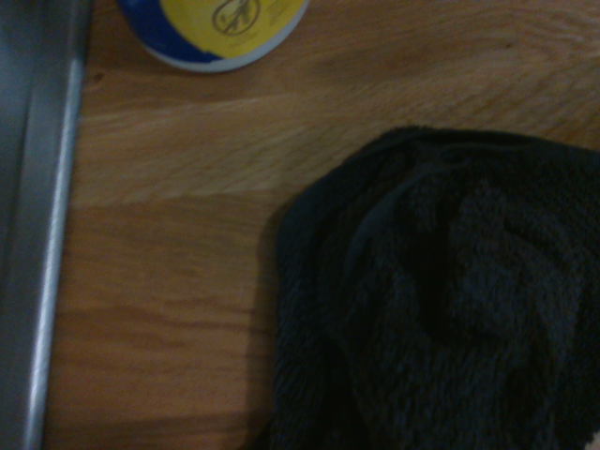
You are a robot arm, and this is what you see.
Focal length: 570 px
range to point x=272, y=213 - 10.2 inches.
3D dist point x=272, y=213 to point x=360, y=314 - 2.5 inches.
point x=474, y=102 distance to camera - 10.5 inches.
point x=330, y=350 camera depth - 9.1 inches.
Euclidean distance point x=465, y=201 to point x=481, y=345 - 2.3 inches.
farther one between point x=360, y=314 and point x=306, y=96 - Point x=306, y=96.
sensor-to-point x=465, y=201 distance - 9.3 inches.
